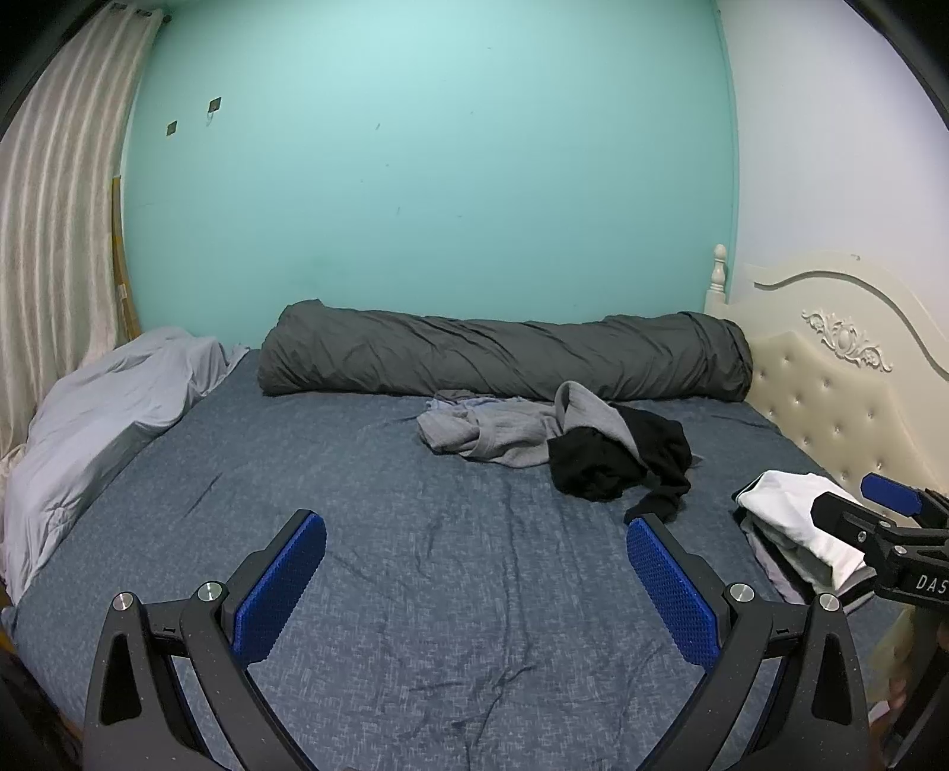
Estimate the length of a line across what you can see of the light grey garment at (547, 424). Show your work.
Real span ~ 47.3 cm
Opposite edges: (420, 433), (622, 419)
Apparent span = sqrt((622 - 420)**2 + (433 - 419)**2) = 202 px
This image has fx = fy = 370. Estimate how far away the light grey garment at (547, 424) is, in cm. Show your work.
Depth = focal length * real span / apparent span = 370 * 47.3 / 202 = 86.6 cm
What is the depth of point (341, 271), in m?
1.248
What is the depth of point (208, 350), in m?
1.102
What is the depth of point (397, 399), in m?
1.096
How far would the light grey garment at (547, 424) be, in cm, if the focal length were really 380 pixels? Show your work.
Depth = focal length * real span / apparent span = 380 * 47.3 / 202 = 89.0 cm
